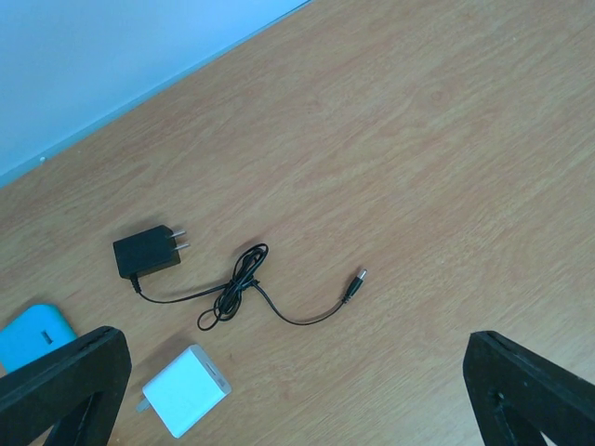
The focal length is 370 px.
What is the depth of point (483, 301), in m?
0.32
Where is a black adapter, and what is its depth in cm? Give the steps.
Position in the image: (150, 251)
Endpoints: (117, 263), (176, 242)
Size in the image = √((176 - 117)² + (263 - 242)²) = 63 px
Actual size ≈ 5.3 cm
Depth = focal length · actual size / size in the image = 370 · 5.3 / 63 = 31.1 cm
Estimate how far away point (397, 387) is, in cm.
30.9
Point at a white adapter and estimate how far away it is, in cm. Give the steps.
Position in the image: (189, 387)
Endpoints: (162, 371), (202, 416)
Size in the image = √((202 - 162)² + (416 - 371)²) = 60 px
Actual size ≈ 4.8 cm
Depth = focal length · actual size / size in the image = 370 · 4.8 / 60 = 29.6 cm
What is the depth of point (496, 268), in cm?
33.0
